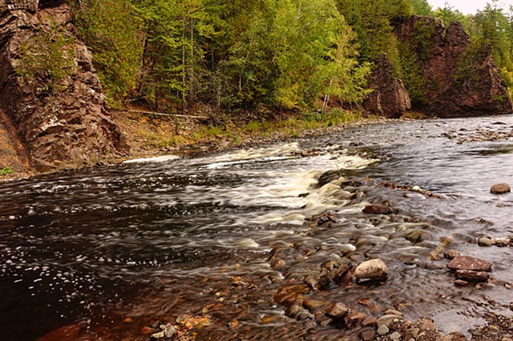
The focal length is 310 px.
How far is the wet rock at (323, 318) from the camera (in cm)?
327.7
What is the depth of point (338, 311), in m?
3.270
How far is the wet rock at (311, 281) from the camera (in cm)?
399.4
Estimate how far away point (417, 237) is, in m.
4.941
